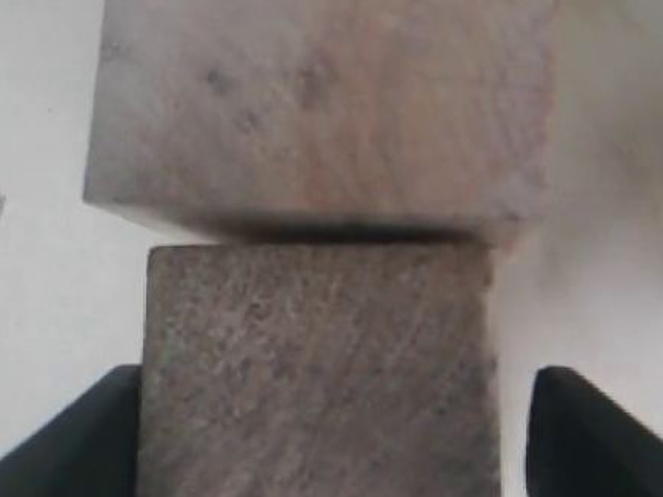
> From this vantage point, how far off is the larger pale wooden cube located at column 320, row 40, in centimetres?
around 9.4 centimetres
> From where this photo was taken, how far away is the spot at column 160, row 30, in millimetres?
around 98 millimetres
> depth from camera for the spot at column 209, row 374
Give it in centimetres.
around 9.6 centimetres
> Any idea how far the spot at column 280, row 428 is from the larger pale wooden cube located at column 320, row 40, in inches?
around 1.9 inches
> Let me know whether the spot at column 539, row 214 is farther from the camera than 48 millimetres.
yes
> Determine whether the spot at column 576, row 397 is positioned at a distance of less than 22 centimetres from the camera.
yes
